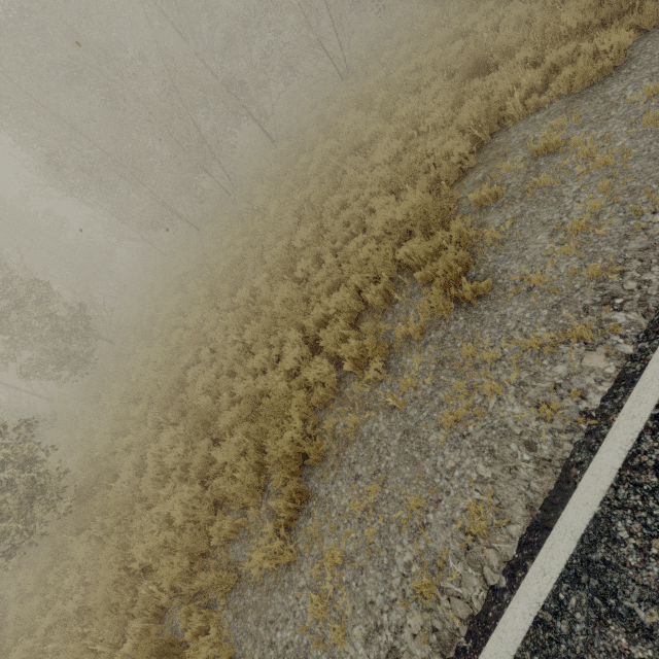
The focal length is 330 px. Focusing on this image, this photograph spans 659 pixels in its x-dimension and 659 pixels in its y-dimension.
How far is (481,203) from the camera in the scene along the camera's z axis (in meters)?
5.40

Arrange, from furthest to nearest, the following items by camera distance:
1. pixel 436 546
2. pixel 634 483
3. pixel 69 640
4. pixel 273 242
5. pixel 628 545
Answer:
pixel 273 242 > pixel 69 640 > pixel 436 546 > pixel 634 483 > pixel 628 545

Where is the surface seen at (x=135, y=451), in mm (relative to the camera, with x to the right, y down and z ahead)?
(-4669, 2935, 7926)

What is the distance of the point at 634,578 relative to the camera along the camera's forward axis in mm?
2193

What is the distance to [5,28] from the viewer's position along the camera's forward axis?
13.9 meters

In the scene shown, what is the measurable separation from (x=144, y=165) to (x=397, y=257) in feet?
58.9

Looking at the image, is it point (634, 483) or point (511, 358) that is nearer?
point (634, 483)

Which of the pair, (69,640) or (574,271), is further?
(69,640)

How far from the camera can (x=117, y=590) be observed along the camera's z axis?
223 inches

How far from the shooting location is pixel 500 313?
4113 millimetres

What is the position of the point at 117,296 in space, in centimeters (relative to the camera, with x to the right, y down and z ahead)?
(-1749, -277, 2723)

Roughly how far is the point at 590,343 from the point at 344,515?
323 centimetres

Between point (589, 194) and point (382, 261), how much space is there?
294 cm

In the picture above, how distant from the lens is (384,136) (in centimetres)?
940

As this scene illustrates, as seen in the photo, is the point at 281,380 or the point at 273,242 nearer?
the point at 281,380

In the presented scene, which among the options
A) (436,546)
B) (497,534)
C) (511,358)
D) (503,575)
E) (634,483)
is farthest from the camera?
(511,358)

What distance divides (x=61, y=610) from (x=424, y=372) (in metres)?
8.27

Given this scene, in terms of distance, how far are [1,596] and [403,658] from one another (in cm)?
1245

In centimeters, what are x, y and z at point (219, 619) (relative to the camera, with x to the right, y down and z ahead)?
(-143, 378, 430)

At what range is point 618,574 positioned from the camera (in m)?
2.25

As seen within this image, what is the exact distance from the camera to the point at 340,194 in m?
9.09

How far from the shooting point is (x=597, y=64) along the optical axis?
5.04 meters

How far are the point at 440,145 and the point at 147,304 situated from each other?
1509cm
